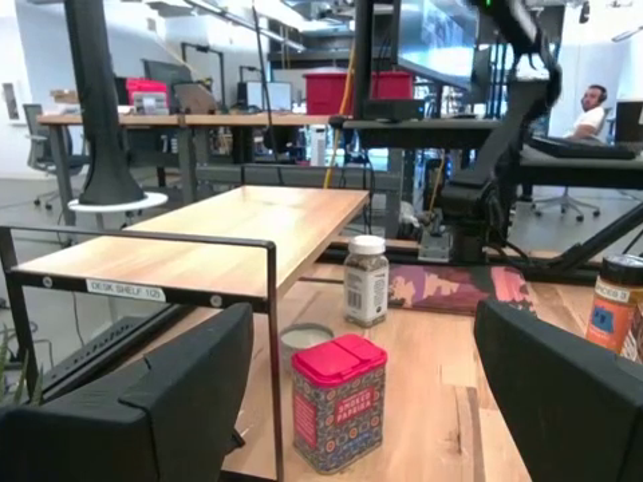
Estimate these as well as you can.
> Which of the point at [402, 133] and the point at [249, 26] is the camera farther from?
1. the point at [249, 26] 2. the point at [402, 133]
1. the point at [249, 26]
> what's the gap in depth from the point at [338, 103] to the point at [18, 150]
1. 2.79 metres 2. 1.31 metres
1. 2.79 metres
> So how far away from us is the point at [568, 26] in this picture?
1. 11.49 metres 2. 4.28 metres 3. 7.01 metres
2. 4.28 metres
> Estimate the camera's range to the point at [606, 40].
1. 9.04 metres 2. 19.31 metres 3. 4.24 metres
3. 4.24 metres
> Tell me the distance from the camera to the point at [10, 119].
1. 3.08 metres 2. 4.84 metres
2. 4.84 metres
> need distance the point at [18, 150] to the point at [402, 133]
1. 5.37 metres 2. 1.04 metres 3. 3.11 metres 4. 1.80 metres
1. 5.37 metres
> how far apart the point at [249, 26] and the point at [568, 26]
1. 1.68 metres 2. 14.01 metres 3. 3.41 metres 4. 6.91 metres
3. 3.41 metres
